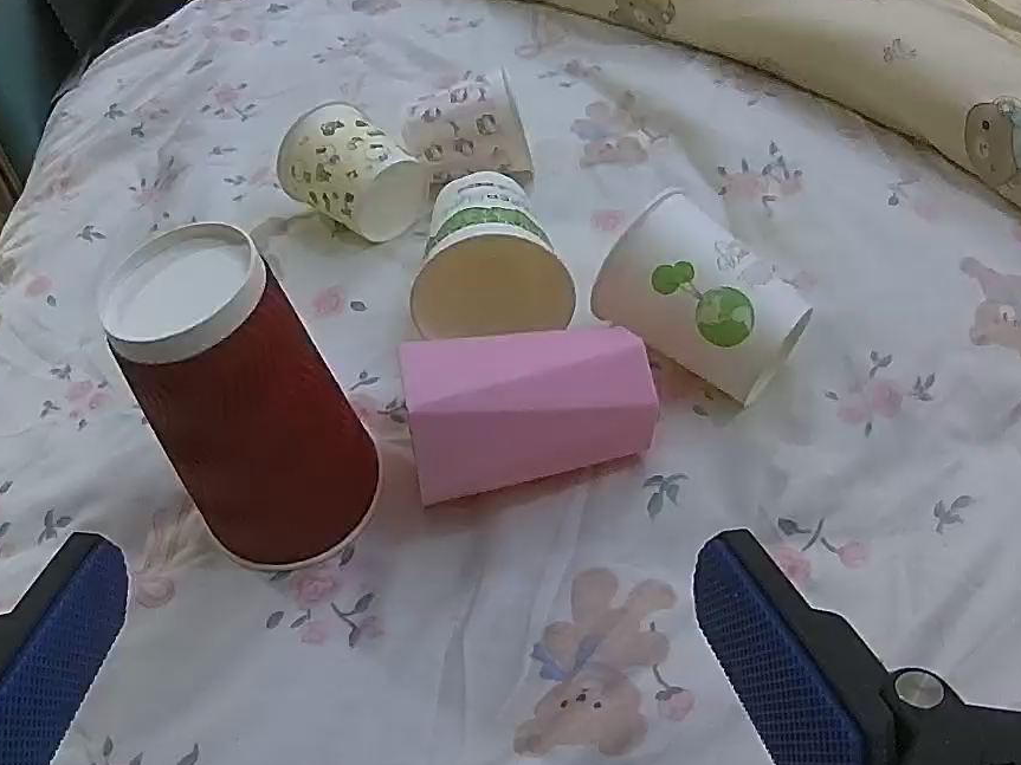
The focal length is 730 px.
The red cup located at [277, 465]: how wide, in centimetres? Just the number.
6.5

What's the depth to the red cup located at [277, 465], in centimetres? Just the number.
25.5

